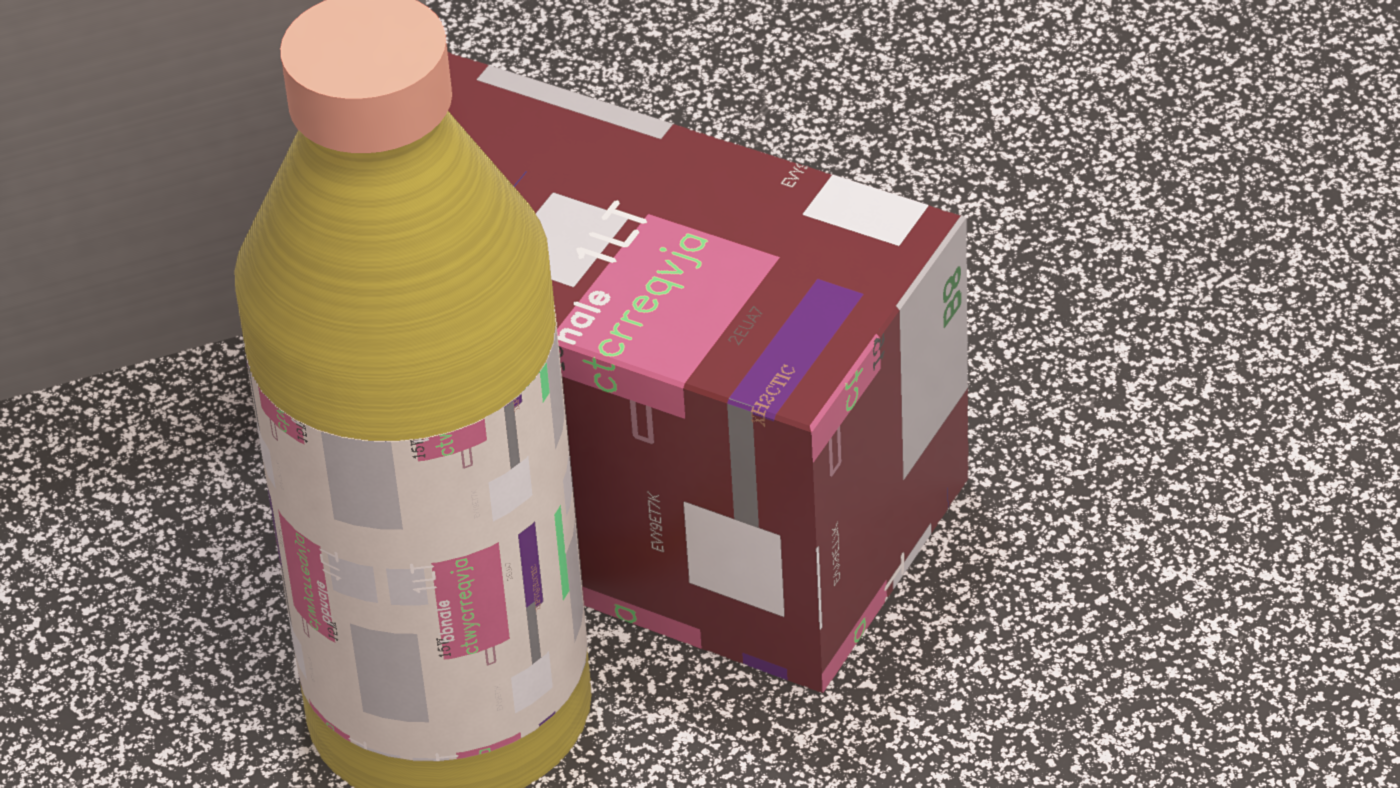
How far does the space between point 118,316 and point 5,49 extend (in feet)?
0.27

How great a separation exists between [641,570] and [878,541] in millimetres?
50

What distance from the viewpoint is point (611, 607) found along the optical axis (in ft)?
3.11

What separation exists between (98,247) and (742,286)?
0.16 meters

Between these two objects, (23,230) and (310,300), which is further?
(23,230)

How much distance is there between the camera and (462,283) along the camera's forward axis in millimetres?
827

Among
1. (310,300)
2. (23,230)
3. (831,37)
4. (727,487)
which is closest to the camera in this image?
(310,300)

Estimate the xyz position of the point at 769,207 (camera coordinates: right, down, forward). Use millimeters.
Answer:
(14, -38, 924)

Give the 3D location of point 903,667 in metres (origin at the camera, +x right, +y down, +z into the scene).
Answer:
(0.043, 0.057, 0.936)

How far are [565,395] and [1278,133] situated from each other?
0.738 feet

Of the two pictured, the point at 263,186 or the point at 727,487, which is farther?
the point at 263,186

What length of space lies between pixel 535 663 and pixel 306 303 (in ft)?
0.35

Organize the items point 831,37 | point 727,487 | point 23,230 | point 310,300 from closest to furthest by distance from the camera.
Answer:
point 310,300 → point 727,487 → point 23,230 → point 831,37

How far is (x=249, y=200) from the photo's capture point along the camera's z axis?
99.2cm

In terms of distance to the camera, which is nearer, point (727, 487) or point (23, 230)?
point (727, 487)

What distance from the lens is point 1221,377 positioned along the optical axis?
0.99 meters

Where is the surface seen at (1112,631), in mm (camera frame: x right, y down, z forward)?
(87, 50, 940)

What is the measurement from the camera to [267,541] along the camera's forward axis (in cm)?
97.1

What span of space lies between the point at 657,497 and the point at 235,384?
0.441 feet

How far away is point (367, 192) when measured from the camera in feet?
2.68

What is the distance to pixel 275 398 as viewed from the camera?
0.85 m

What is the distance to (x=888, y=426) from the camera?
0.92 metres

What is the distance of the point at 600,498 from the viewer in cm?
92.4
